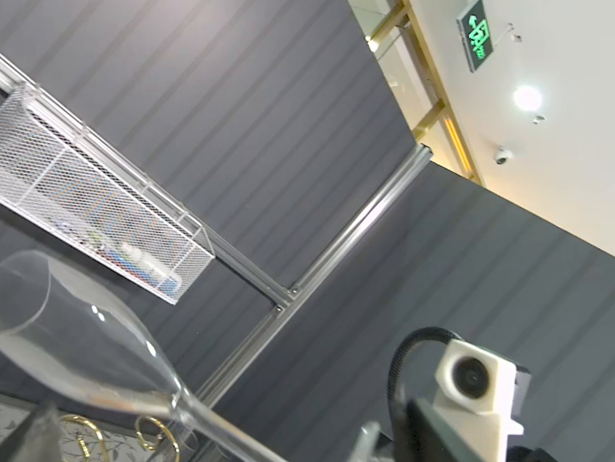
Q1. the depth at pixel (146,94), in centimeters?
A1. 65.2

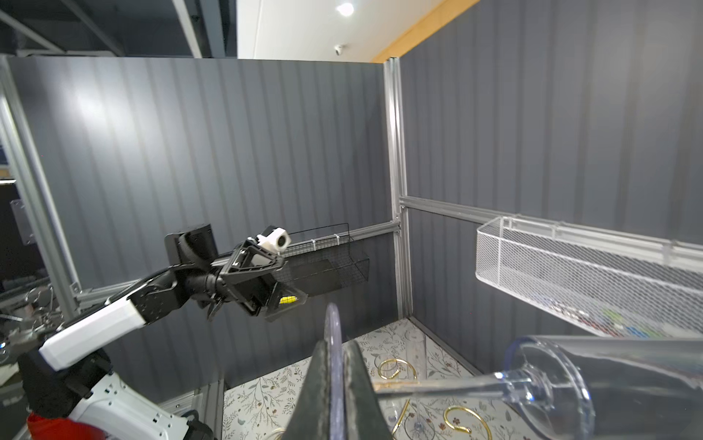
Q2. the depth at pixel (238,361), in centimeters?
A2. 84.6

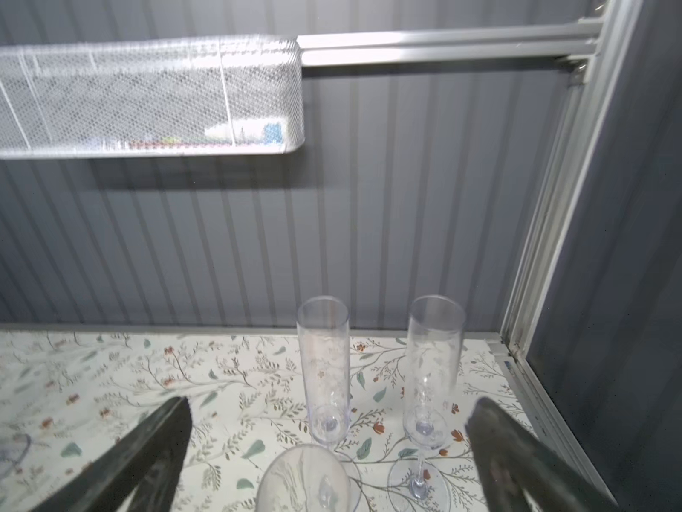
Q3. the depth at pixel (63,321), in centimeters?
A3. 64.8

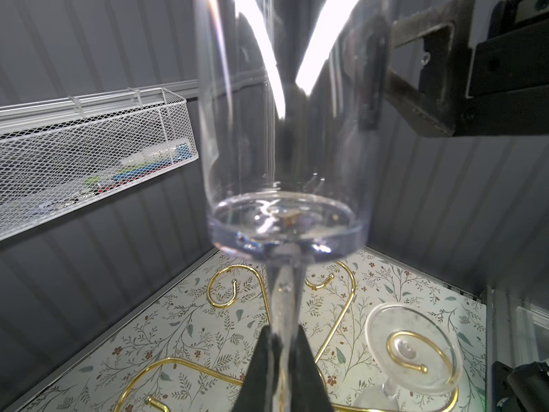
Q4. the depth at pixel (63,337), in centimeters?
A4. 51.5

